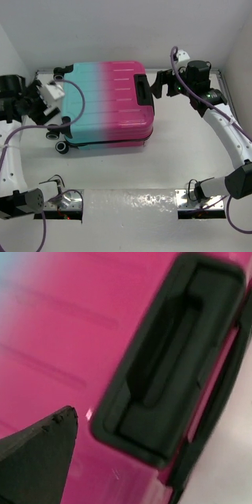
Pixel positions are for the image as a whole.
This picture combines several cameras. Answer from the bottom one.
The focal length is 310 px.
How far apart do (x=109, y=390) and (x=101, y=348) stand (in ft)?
0.124

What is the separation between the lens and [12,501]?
0.097 metres

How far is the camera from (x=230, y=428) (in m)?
0.423

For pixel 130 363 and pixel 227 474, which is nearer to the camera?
pixel 130 363

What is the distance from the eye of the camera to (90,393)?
25.7 cm

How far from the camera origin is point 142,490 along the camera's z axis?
24.1cm

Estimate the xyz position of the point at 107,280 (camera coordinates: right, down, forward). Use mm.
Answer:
(-16, -87, 280)

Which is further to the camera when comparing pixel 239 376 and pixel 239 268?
pixel 239 376

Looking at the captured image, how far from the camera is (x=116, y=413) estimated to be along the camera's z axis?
24.7 centimetres

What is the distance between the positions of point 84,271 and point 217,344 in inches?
5.55

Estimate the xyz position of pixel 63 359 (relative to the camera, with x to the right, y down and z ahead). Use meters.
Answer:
(-0.052, -0.016, 0.275)

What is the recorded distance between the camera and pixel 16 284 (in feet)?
1.041

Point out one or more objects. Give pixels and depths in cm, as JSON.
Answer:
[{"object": "recessed handle", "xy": [170, 362], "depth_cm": 25.1}]

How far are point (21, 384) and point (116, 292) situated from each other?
4.49 inches

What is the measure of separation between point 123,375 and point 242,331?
0.403 feet

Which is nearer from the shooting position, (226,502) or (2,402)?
(2,402)

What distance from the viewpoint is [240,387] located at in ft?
1.417

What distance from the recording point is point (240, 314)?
0.273 m
